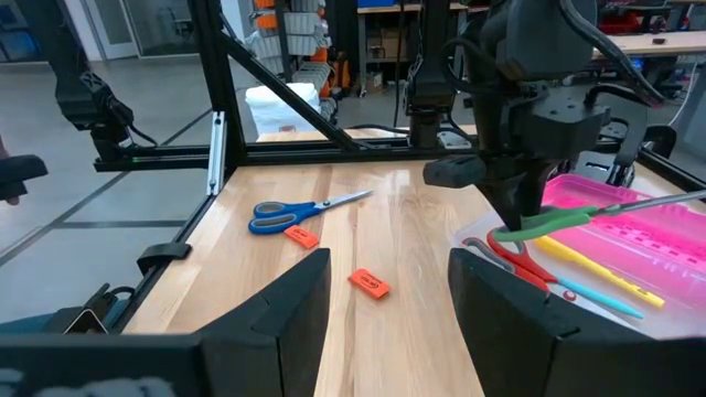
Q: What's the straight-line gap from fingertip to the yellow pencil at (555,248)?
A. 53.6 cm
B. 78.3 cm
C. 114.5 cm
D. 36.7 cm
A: D
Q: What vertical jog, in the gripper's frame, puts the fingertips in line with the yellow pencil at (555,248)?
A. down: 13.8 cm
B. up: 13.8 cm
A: A
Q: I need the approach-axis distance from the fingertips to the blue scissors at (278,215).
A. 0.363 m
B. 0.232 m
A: A
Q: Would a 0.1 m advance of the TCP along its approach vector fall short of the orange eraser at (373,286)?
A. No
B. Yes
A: B
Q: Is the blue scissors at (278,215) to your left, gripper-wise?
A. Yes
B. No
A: A
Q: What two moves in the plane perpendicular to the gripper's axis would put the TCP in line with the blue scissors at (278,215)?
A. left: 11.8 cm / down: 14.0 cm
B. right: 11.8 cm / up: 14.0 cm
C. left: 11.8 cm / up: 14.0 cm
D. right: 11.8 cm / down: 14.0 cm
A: A
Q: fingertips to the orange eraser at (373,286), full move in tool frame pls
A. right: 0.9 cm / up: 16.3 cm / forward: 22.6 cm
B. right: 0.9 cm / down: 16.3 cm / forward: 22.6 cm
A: B
